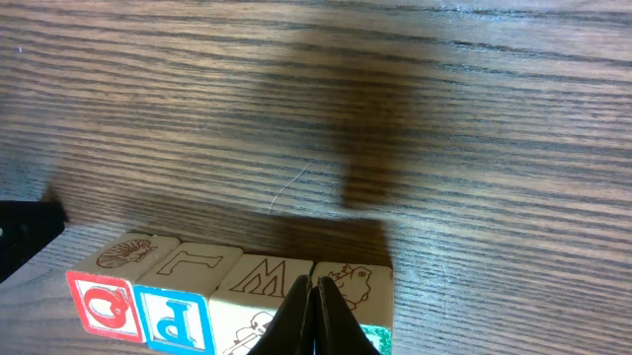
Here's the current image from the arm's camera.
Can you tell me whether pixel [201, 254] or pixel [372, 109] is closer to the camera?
pixel [372, 109]

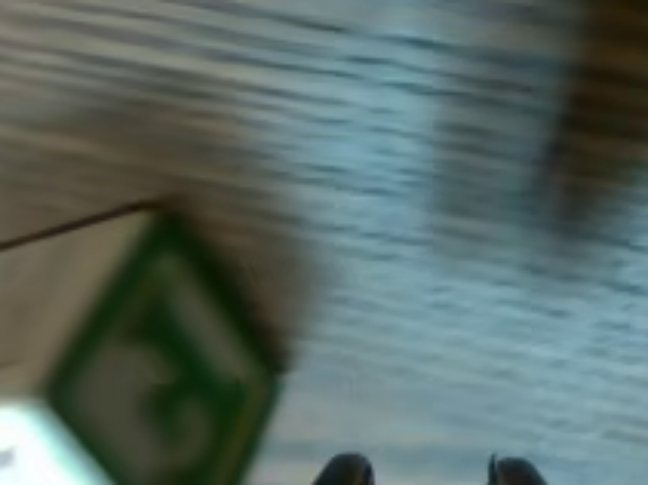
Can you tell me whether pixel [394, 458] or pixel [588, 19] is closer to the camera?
pixel [588, 19]

